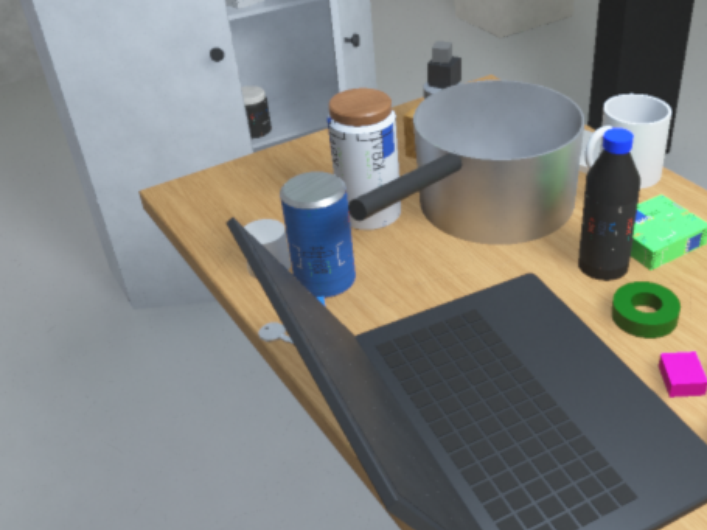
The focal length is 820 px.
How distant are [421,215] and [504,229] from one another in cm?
11.8

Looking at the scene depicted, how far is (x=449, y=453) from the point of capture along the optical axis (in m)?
0.687

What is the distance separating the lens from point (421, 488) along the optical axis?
532 millimetres

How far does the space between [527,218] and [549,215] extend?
0.099 feet

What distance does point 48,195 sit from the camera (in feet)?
8.024

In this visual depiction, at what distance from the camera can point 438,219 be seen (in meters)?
0.956

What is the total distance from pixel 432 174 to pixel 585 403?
0.920ft

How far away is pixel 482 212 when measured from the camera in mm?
907

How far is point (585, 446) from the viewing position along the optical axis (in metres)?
0.674

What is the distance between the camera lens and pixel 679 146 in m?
2.391

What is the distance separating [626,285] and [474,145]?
1.070ft

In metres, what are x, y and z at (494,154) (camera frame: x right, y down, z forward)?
(0.188, -0.147, 1.075)

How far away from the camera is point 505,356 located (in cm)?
77.0

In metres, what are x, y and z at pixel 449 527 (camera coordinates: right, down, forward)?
(0.061, 0.166, 0.518)

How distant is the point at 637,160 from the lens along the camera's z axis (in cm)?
97.5

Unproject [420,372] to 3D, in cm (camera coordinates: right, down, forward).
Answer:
(6.3, 10.0, 76.4)
